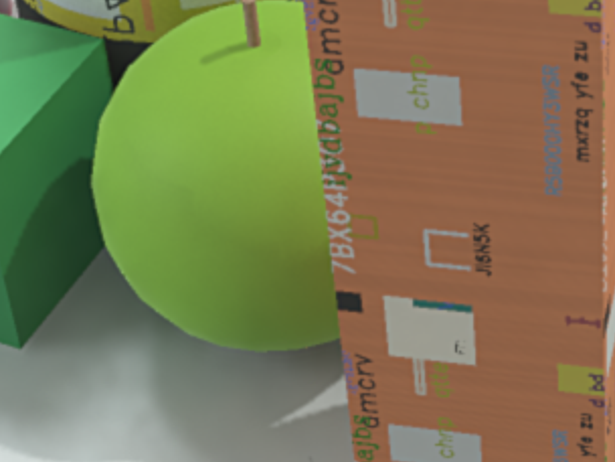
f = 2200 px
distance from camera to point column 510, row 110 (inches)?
10.4
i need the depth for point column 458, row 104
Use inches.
10.4
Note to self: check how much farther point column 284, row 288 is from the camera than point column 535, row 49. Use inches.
5.5
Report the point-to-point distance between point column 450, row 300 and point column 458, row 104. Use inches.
1.3
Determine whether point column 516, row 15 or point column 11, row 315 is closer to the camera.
point column 516, row 15
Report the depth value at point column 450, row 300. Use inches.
11.3
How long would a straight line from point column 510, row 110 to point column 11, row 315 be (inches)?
7.5
